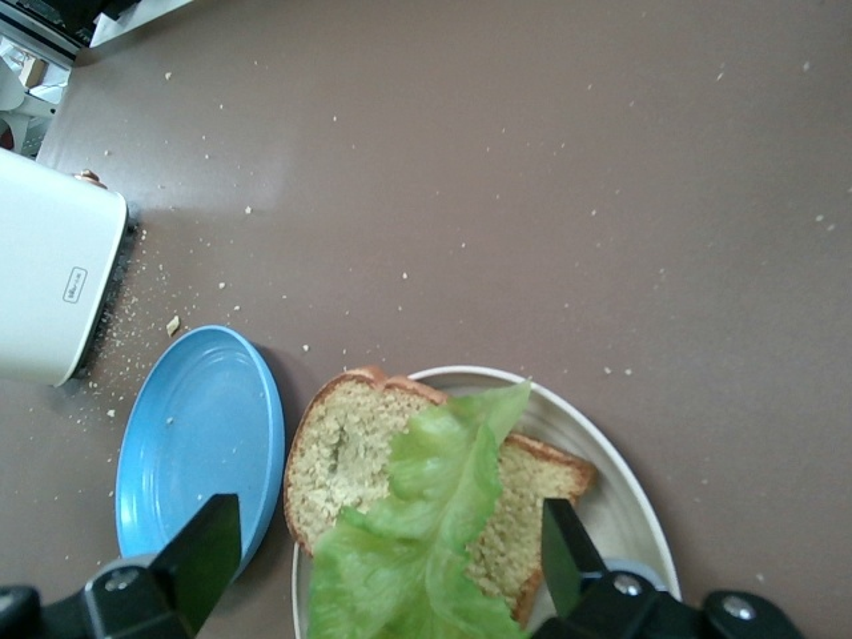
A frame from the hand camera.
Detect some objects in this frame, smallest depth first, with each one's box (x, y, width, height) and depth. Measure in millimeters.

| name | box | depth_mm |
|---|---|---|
| green lettuce leaf | [309, 382, 221, 257] | 175 |
| white plate | [292, 366, 388, 273] | 207 |
| bread slice | [285, 367, 311, 259] | 266 |
| blue plate | [116, 326, 169, 249] | 407 |
| white toaster | [0, 149, 132, 237] | 533 |

